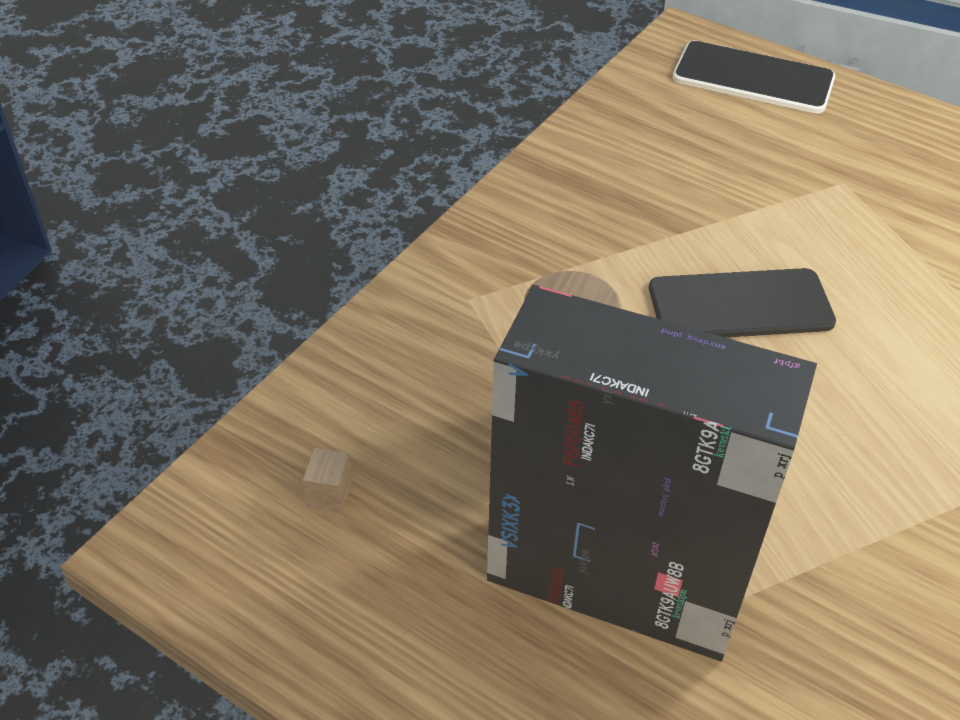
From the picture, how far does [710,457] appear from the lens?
23.43 inches

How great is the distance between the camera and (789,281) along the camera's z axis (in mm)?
949

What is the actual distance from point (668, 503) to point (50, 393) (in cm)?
130.0

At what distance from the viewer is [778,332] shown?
916mm

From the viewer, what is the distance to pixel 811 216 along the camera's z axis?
40.06 inches

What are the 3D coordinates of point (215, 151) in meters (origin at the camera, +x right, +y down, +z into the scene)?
(-0.478, -0.377, 2.101)

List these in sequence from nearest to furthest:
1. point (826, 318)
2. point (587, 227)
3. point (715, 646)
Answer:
point (715, 646), point (826, 318), point (587, 227)

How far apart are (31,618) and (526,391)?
1072 mm

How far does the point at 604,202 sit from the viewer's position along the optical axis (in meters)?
1.027

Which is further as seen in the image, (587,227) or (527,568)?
(587,227)

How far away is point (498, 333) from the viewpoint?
917 mm

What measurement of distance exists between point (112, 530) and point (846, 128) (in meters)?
0.756

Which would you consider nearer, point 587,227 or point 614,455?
point 614,455

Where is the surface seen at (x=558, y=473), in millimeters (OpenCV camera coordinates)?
(44, 64, 653)

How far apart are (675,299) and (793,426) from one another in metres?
0.367

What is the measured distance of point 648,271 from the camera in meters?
0.967

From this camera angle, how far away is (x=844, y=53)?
1863 mm
